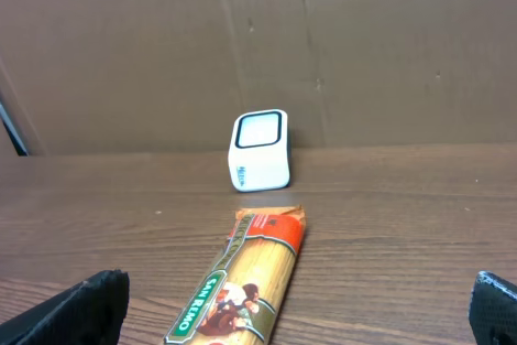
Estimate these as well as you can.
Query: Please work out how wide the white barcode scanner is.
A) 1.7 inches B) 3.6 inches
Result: B) 3.6 inches
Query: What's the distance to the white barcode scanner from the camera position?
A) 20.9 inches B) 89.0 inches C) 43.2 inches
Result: A) 20.9 inches
